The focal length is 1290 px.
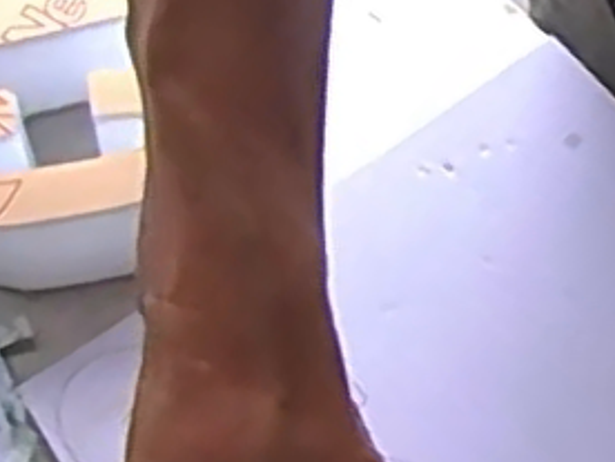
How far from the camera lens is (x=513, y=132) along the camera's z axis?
17.18 inches

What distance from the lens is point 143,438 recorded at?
0.897 feet

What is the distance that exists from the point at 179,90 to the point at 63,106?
0.198 meters

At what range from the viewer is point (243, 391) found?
256 mm

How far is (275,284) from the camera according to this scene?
25.8cm

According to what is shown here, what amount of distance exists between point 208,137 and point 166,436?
0.062 metres

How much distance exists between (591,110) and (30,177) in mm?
188

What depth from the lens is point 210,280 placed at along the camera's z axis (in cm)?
25.9

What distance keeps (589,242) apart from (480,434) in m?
0.073

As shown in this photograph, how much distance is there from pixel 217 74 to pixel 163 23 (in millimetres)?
15

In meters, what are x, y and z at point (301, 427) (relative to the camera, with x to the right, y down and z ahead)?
(-0.001, 0.039, 0.257)

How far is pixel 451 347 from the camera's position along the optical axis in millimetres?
404

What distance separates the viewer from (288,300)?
260 mm

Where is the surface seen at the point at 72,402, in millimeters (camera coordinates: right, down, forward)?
(-72, 52, 390)

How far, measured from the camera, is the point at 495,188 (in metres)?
0.427

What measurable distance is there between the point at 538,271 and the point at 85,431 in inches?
5.86

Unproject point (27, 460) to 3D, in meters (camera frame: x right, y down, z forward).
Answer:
(-0.084, 0.069, 0.383)

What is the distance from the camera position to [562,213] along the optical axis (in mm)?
423
